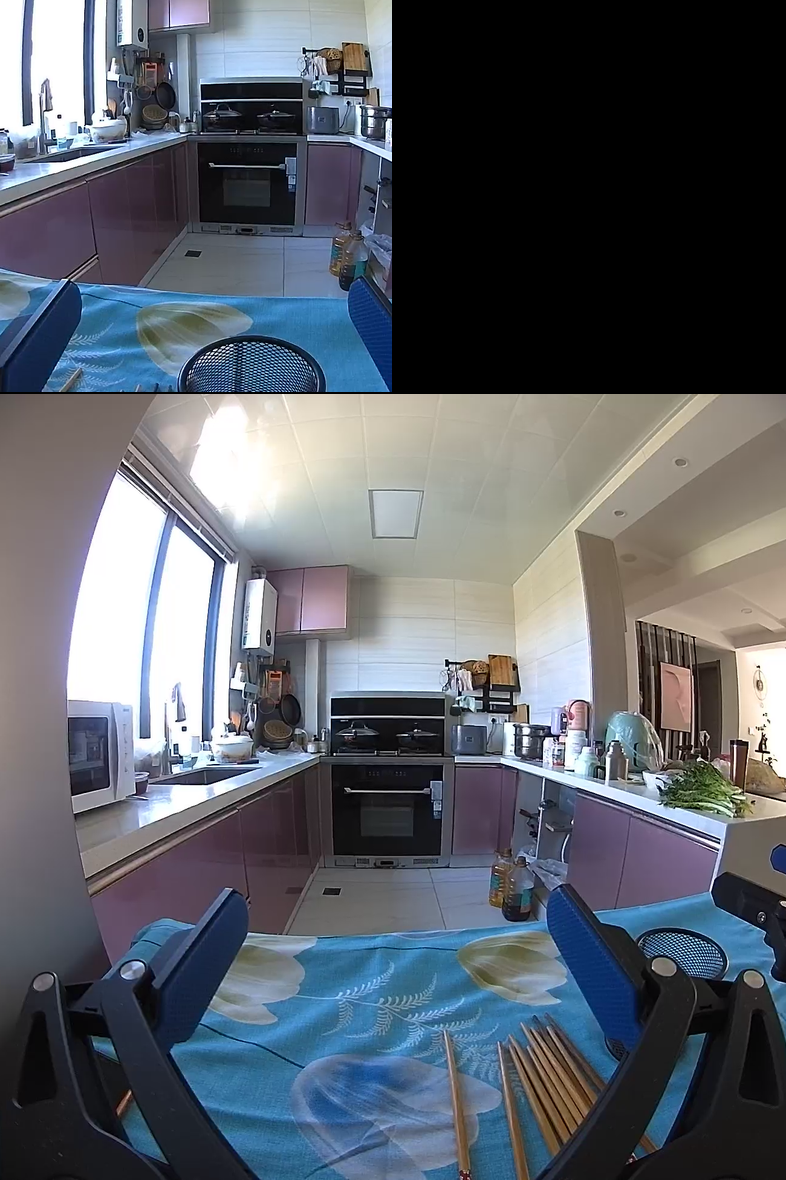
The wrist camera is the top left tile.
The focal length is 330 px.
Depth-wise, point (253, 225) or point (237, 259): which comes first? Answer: point (237, 259)
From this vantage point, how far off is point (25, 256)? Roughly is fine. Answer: 86 cm
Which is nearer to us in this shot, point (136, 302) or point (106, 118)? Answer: point (136, 302)
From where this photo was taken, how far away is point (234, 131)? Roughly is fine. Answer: 250 cm
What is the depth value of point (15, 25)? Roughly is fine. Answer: 148 cm
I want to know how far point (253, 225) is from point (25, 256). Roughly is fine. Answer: 191 cm
